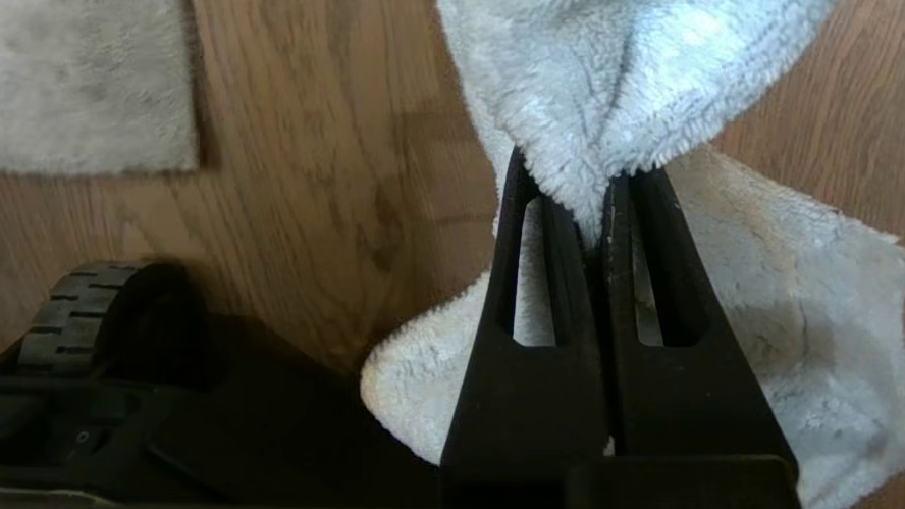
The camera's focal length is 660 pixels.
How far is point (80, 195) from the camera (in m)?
0.528
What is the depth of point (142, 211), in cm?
52.5
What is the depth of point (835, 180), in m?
0.492
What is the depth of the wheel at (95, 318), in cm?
48.5
